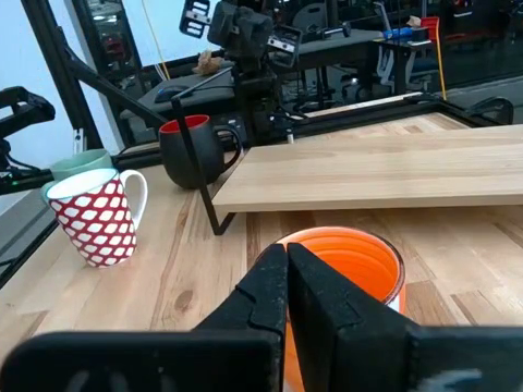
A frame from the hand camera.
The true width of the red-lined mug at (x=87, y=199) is 4.3 inches.
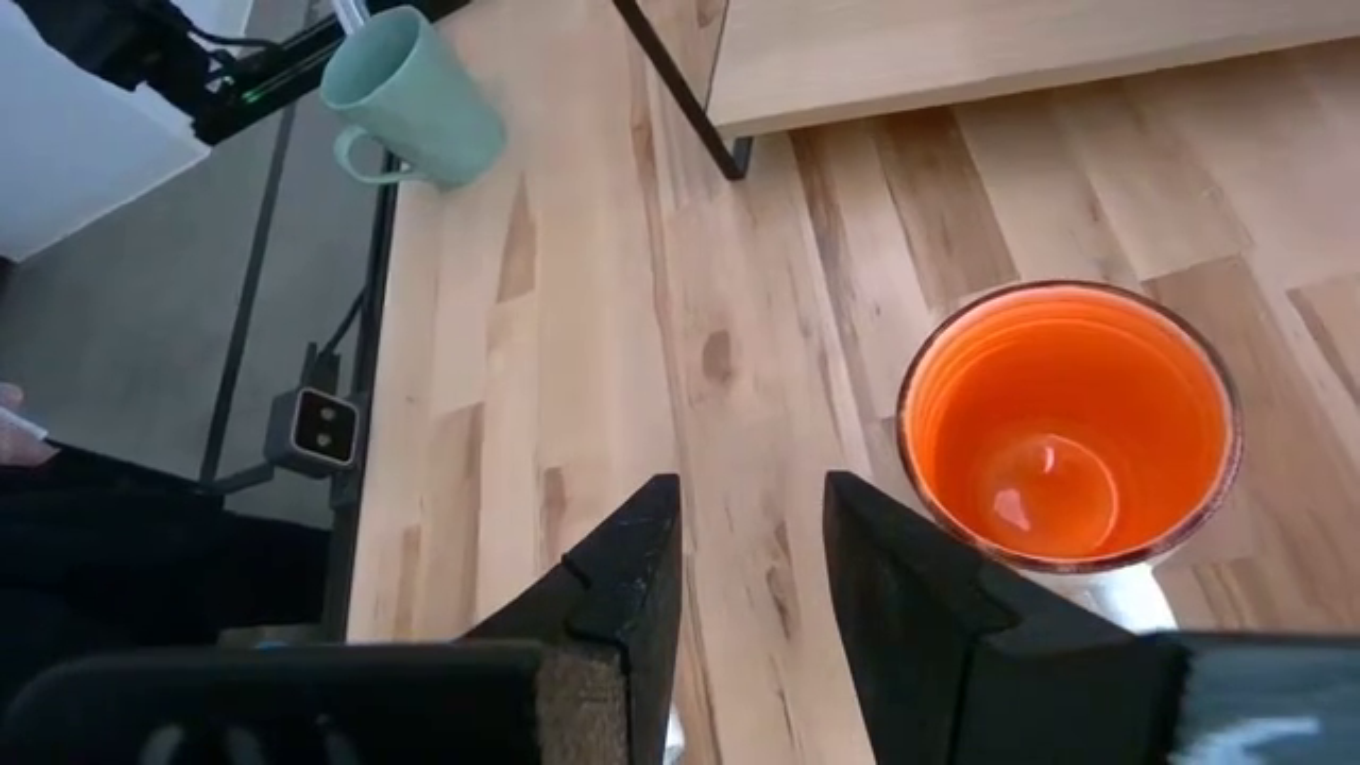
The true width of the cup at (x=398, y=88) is 4.4 inches.
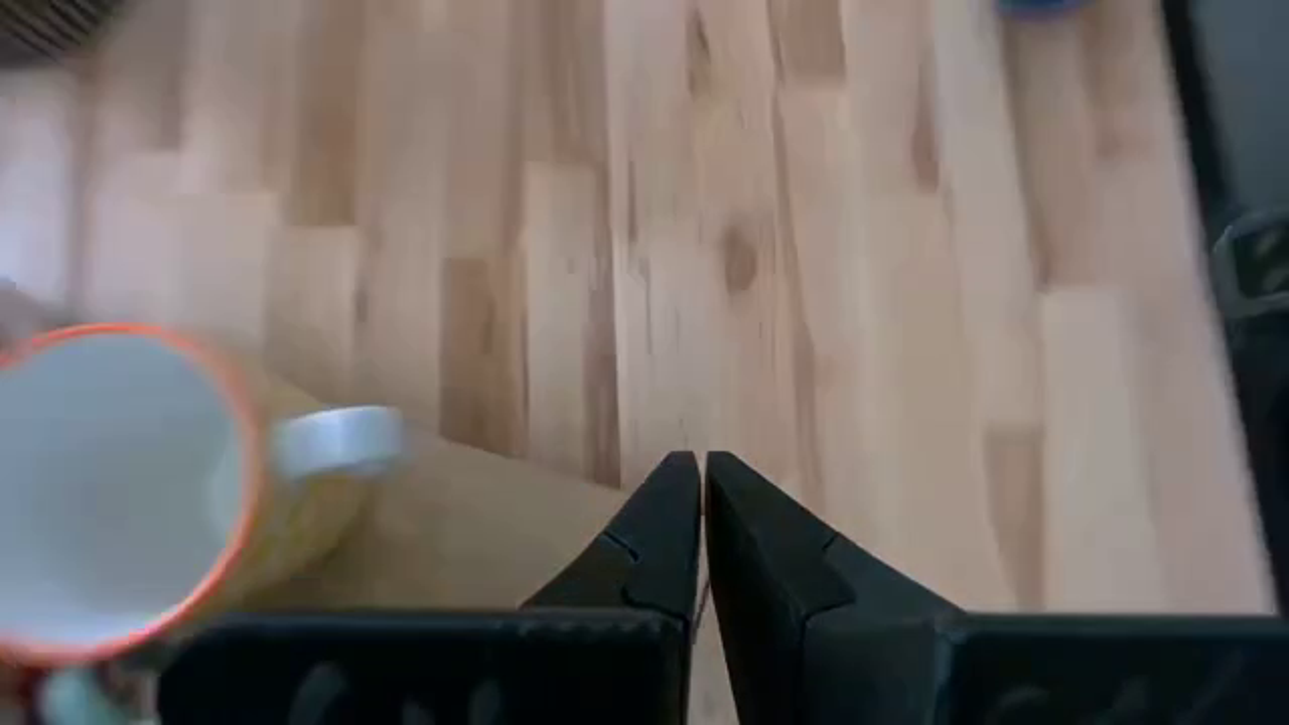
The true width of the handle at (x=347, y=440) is 0.7 inches.
